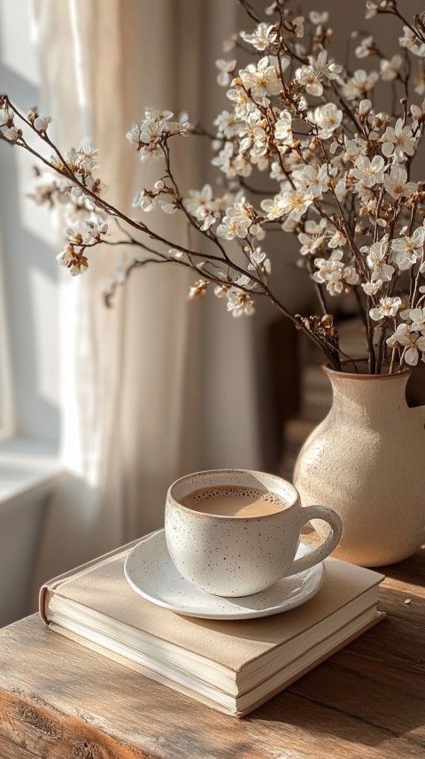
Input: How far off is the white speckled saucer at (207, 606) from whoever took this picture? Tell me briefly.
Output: Depth: 927mm.
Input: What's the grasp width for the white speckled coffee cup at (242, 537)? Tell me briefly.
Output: Roughly 117mm.
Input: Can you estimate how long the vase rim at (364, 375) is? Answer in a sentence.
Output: I'd say 65mm.
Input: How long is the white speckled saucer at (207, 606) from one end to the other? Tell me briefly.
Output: About 132mm.
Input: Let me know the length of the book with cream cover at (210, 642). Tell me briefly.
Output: Roughly 226mm at its longest.
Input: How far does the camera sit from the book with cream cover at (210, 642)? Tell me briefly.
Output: Around 891mm.
